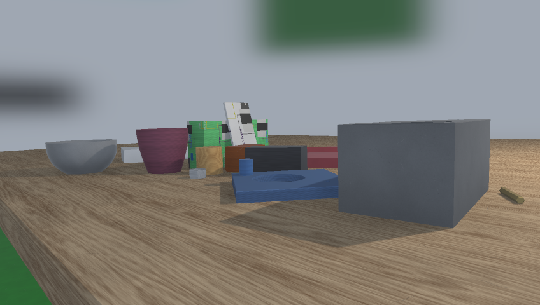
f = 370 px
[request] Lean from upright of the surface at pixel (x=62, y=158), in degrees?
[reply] 17
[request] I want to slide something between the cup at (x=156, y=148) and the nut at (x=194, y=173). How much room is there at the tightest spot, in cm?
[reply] 4.8
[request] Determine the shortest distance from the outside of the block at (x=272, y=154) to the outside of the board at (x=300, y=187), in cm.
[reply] 1.0
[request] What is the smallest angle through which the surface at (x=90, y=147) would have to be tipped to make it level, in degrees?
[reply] 88
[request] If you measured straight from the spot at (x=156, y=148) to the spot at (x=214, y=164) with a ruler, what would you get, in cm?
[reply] 7.8
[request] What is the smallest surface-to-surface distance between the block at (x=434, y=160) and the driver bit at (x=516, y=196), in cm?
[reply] 1.0
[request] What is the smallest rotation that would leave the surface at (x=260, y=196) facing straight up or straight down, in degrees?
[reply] 90
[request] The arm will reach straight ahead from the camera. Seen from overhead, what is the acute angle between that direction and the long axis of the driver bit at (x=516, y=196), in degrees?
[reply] 16
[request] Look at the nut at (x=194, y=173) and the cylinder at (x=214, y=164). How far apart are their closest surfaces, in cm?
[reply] 1.0
